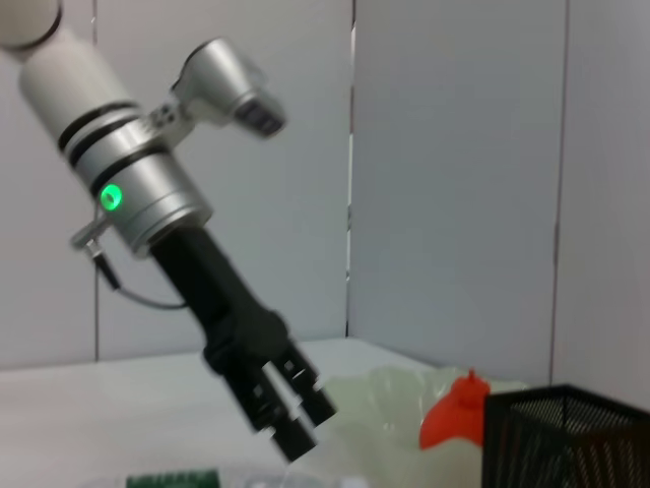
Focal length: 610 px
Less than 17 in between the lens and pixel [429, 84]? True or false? False
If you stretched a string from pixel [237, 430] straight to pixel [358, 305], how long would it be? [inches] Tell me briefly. Just about 18.1 in.
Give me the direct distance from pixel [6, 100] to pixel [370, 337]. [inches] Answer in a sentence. They're about 24.6 in apart.
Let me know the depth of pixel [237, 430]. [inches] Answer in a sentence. I'd say 24.1 in.
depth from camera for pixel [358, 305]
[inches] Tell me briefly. Depth: 41.1 in.
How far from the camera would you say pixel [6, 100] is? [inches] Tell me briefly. 30.6 in.
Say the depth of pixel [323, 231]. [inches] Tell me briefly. 40.6 in or so.
